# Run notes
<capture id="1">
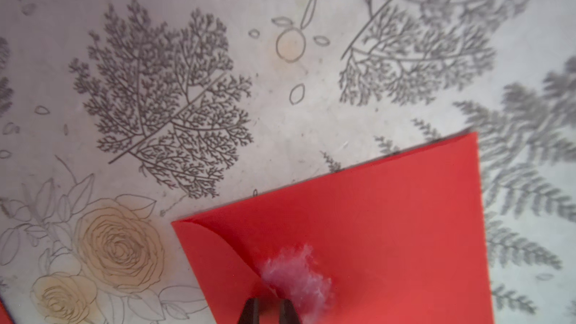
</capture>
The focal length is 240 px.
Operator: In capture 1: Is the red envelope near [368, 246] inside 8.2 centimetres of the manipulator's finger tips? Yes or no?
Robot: yes
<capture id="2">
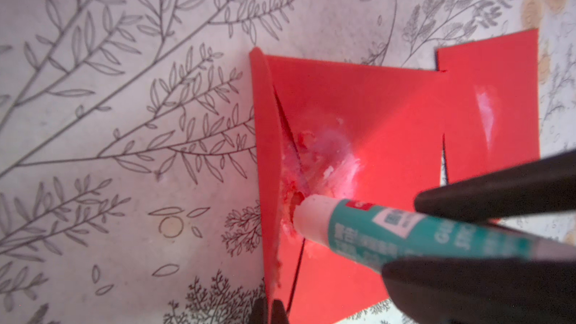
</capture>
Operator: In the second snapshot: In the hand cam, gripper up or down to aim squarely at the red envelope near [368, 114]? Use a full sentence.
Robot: In the wrist camera frame, the gripper points at the red envelope near [368, 114] by going up.
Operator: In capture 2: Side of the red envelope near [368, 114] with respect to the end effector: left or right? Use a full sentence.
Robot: The red envelope near [368, 114] is positioned to the gripper's right.
